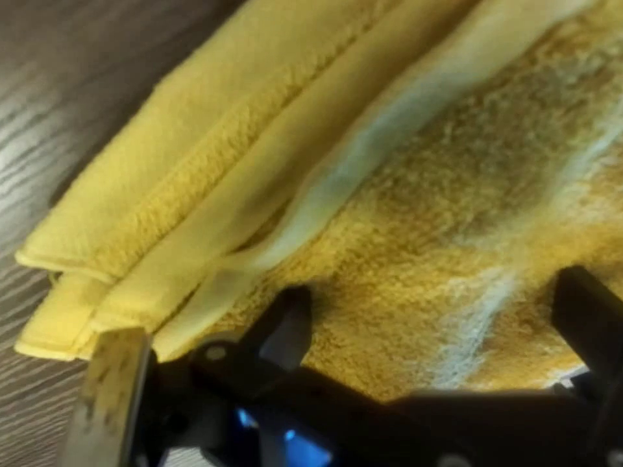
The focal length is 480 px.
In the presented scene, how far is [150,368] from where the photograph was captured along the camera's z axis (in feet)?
0.347

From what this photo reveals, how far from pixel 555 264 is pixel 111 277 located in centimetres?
13.2

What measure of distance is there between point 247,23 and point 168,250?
6.1 cm

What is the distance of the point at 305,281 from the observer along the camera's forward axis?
0.143 m

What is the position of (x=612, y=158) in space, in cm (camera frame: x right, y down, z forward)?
(8.0, -2.0, 12.1)

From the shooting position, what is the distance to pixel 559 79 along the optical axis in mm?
107

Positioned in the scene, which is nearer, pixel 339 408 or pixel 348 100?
pixel 339 408

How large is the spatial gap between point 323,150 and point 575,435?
8.0 cm

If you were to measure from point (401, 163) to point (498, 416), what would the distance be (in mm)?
63

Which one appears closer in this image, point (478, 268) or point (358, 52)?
point (358, 52)

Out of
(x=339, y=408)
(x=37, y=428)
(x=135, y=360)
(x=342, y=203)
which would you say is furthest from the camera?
(x=37, y=428)

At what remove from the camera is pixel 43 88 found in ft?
0.360

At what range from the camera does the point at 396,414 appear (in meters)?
0.078

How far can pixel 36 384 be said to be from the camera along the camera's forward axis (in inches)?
7.50

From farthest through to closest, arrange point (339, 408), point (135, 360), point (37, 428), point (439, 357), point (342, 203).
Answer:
1. point (37, 428)
2. point (439, 357)
3. point (342, 203)
4. point (135, 360)
5. point (339, 408)

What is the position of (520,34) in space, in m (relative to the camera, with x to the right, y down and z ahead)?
(0.046, -0.044, 0.101)

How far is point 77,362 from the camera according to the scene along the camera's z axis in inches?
7.19

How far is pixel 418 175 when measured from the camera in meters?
0.122

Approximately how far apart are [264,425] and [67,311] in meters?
0.074

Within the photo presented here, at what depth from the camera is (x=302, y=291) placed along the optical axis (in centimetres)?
14.1

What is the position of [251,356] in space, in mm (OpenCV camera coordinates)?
(-13, 28, 109)

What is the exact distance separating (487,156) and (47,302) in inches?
4.98

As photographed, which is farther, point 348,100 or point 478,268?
point 478,268
